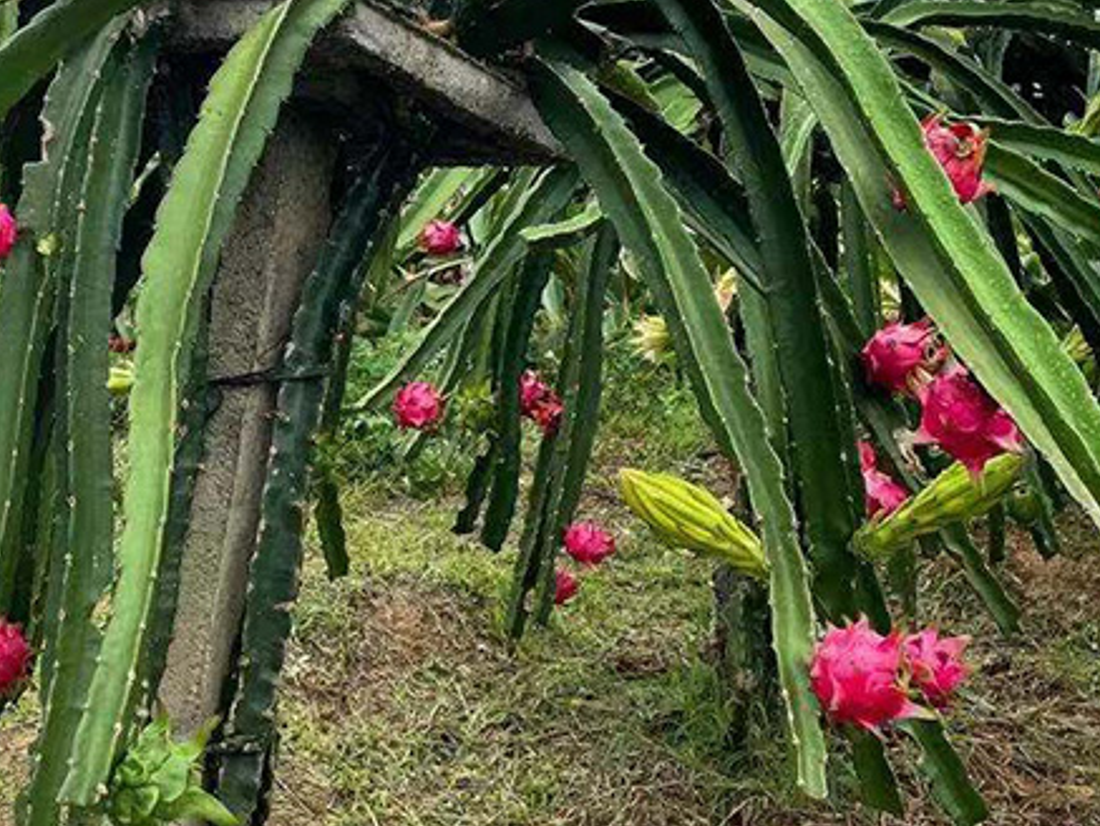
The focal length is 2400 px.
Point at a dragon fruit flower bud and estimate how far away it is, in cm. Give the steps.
Position in the image: (690, 520)
Edges: (617, 477), (763, 562)
Apparent span = sqrt((763 - 617)**2 + (562 - 477)**2) = 169 px
Actual span ~ 18.0 cm
Distance = focal length * actual span / apparent span = 2400 * 18.0 / 169 = 255.6 cm
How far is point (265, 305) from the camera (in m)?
2.674
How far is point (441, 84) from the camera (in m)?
2.510
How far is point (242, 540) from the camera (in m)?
2.650
